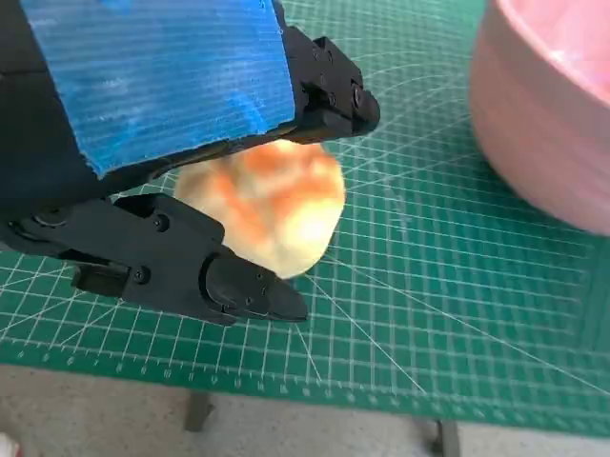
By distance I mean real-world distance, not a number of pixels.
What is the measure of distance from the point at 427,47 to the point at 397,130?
0.397ft

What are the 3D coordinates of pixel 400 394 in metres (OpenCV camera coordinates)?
(0.042, 0.071, 0.161)

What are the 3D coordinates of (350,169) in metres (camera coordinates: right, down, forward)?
(0.028, -0.037, 0.228)

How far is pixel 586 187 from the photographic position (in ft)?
0.544

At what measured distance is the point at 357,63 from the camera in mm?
289

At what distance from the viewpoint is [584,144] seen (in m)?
0.153

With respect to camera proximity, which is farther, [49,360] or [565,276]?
[565,276]

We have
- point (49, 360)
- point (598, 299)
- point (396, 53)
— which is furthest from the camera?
point (396, 53)

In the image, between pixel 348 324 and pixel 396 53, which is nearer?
pixel 348 324

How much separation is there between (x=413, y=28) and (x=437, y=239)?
227 millimetres

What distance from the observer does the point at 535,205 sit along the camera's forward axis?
0.696ft

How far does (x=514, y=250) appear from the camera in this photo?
21.4cm

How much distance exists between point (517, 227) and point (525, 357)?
82mm

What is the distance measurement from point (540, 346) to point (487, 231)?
0.222 feet

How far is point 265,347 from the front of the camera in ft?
0.530

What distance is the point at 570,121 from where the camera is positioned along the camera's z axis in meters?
0.153

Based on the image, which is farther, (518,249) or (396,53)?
(396,53)

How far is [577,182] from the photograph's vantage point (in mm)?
168

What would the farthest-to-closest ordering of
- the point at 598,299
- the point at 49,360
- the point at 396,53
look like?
the point at 396,53 → the point at 598,299 → the point at 49,360

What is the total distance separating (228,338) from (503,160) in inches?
6.76

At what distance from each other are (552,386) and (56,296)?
22.7 cm

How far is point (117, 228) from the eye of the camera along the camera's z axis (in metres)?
0.073

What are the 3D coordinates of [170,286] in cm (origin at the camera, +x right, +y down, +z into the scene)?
(-2.9, 1.2, 8.2)
